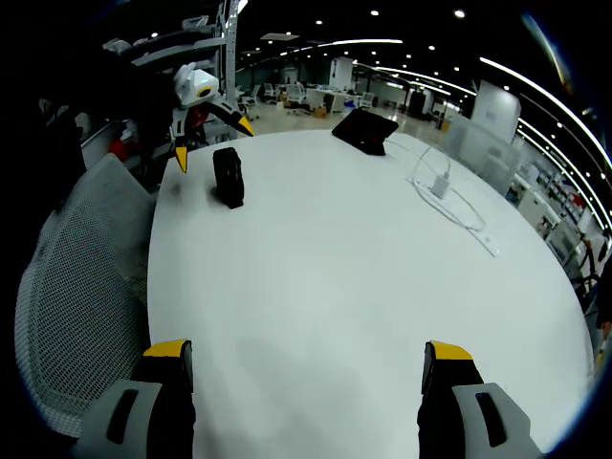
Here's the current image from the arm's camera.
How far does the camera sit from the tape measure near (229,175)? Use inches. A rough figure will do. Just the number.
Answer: 12
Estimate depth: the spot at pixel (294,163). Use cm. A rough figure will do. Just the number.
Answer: 43
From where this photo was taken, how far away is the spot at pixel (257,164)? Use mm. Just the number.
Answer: 416
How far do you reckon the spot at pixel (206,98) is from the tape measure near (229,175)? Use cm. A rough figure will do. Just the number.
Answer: 17
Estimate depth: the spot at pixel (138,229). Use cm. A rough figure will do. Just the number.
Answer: 26
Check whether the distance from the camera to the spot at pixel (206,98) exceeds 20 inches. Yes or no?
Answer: no
